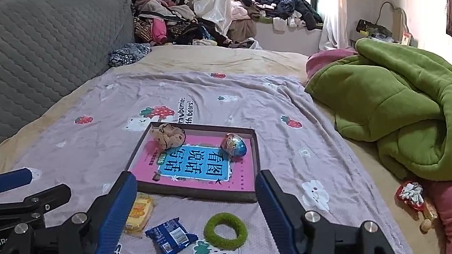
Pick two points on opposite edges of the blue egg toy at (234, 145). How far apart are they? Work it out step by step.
Physical size ~ 6.7 cm
Edges: (224, 136), (244, 155)
Size in pixels = sqrt((244 - 224)**2 + (155 - 136)**2) = 28 px
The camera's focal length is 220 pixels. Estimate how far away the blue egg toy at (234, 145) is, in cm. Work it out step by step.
Distance = focal length * physical size / size in pixels = 220 * 6.7 / 28 = 52.6 cm
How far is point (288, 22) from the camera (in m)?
2.50
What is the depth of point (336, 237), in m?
0.06
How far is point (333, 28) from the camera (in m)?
2.27
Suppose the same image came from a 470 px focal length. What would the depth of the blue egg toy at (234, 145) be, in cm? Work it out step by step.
Distance = focal length * physical size / size in pixels = 470 * 6.7 / 28 = 112.5 cm
